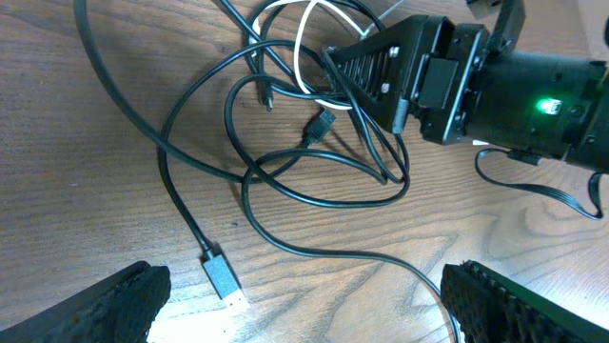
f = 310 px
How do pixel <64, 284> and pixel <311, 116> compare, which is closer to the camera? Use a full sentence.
The nearer to the camera, of pixel <64, 284> and pixel <311, 116>, is pixel <64, 284>.
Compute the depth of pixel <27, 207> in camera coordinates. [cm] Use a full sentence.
Looking through the camera, pixel <27, 207> is about 15.9 cm away.
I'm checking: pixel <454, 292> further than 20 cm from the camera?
No.
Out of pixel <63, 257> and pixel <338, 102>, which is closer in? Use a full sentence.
Checking pixel <63, 257> against pixel <338, 102>, the one with less depth is pixel <63, 257>.
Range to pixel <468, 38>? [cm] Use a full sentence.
The distance from the camera to pixel <468, 38> comes out to 15.7 cm.
